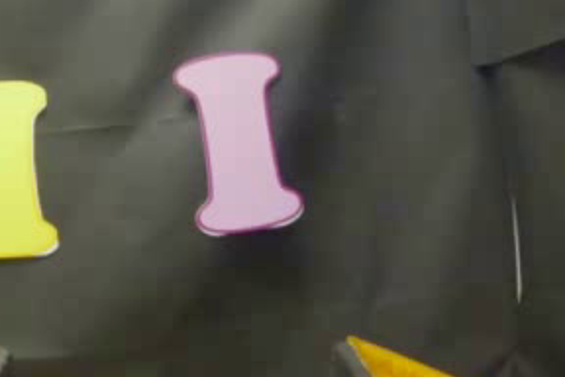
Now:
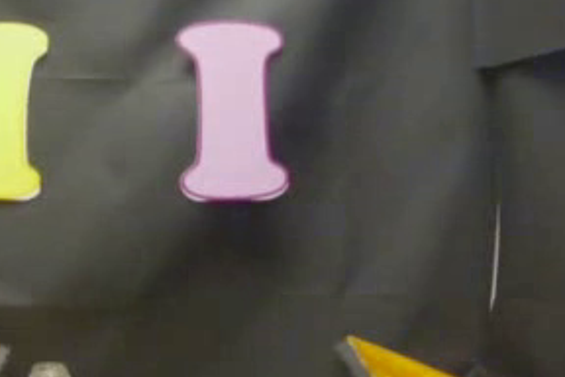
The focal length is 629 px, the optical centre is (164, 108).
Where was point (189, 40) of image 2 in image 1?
[185, 77]
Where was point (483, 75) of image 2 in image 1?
[482, 73]
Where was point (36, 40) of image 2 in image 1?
[34, 95]
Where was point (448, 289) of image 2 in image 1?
[472, 290]
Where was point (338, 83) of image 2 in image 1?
[339, 99]
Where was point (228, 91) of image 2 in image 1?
[231, 123]
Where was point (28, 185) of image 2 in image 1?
[46, 240]
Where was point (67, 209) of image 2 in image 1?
[88, 258]
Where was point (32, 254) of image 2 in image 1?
[59, 306]
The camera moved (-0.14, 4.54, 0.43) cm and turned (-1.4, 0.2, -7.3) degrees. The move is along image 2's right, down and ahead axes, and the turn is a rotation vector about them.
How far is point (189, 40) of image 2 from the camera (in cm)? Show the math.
In image 1: (185, 77)
Lens distortion: too large to triangulate
Estimated depth ~ 98.3 cm
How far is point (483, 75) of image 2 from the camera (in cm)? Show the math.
In image 1: (482, 73)
Lens distortion: too large to triangulate
Estimated depth ~ 100.4 cm
